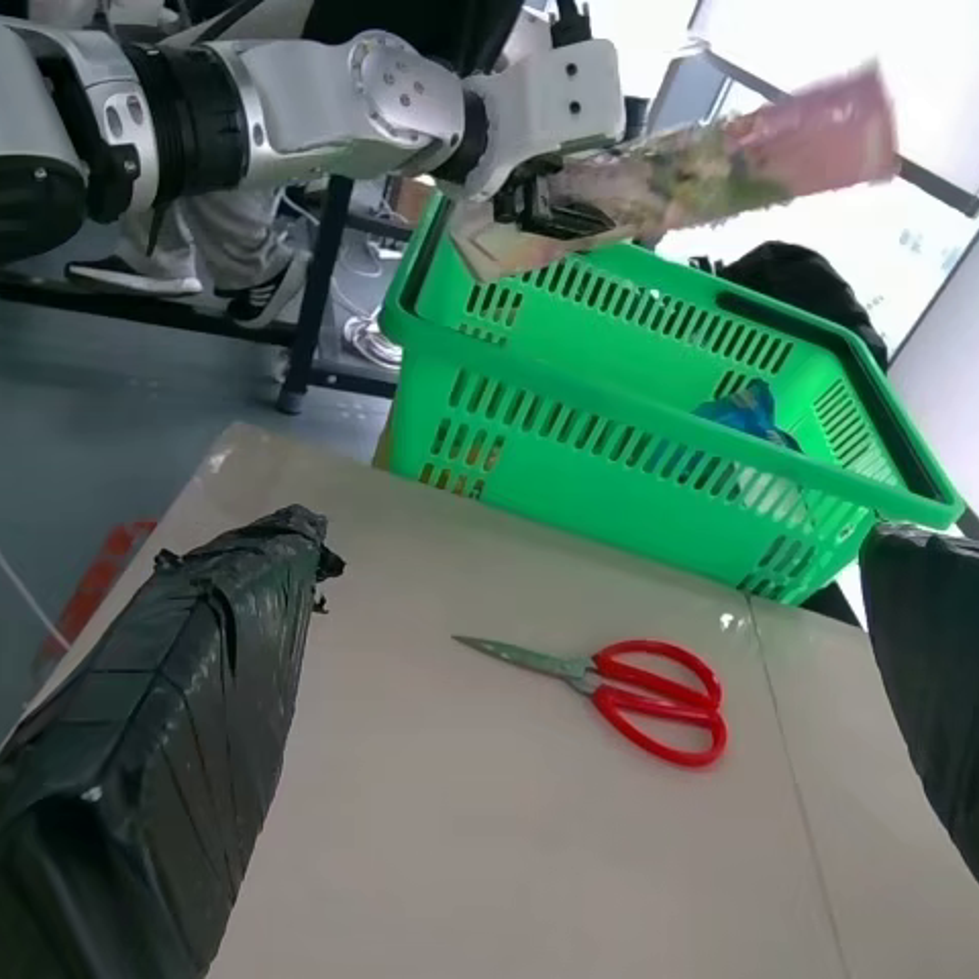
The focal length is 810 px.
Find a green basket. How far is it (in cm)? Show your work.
Location: (680, 439)
Edge pixels: (384, 315), (964, 510)
Span in pixels = √((964 − 384)² + (510 − 315)²) = 612 px
Actual span ≈ 37.2 cm
Depth = focal length × actual span / span in pixels = 810 × 37.2 / 612 = 49.2 cm
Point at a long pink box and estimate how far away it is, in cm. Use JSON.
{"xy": [743, 149], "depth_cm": 40.5}
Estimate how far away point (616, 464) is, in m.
0.501
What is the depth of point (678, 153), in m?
0.410
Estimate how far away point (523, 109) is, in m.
0.364
